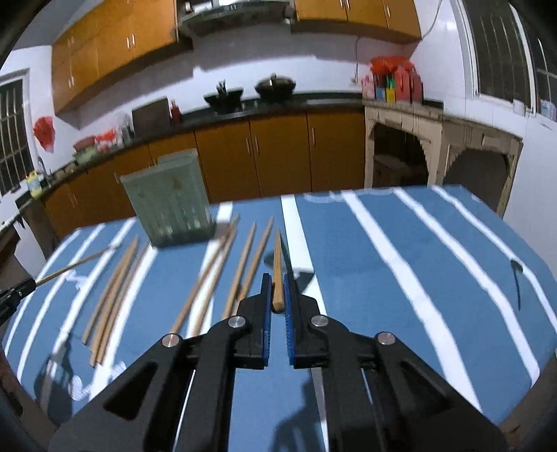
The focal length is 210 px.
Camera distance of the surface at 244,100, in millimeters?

1648

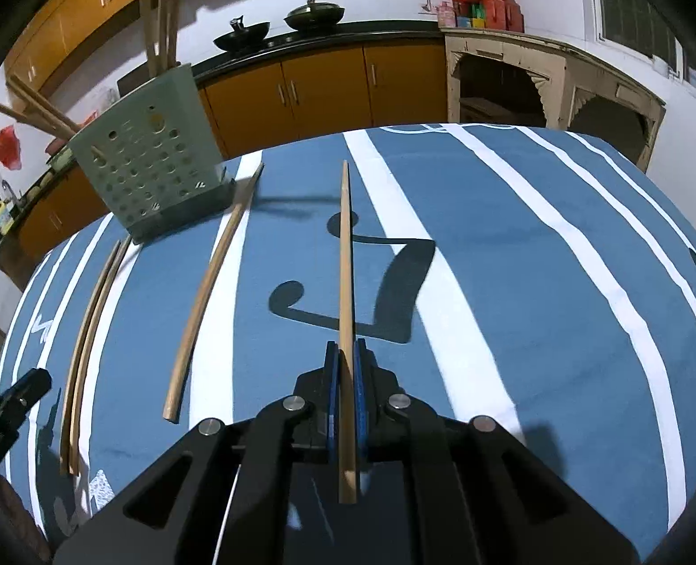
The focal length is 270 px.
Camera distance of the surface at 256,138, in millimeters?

1179

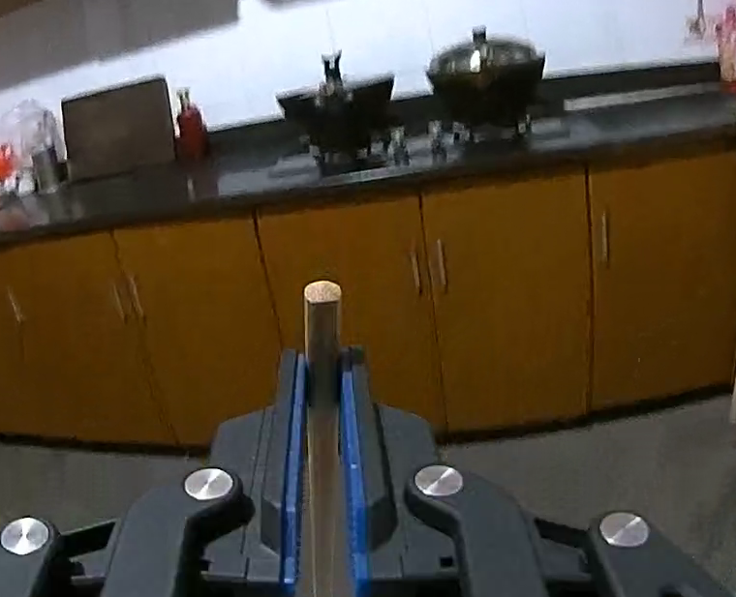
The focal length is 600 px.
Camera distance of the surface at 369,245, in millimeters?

1342

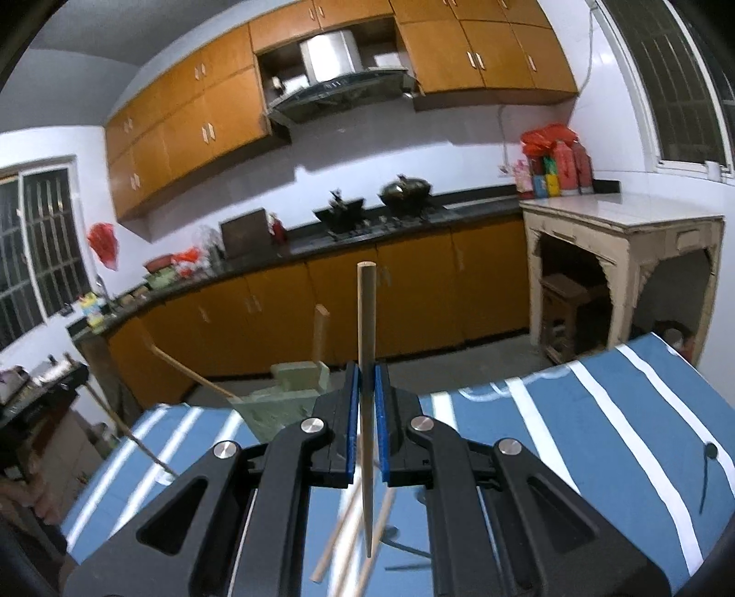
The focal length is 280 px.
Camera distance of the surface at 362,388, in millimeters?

115

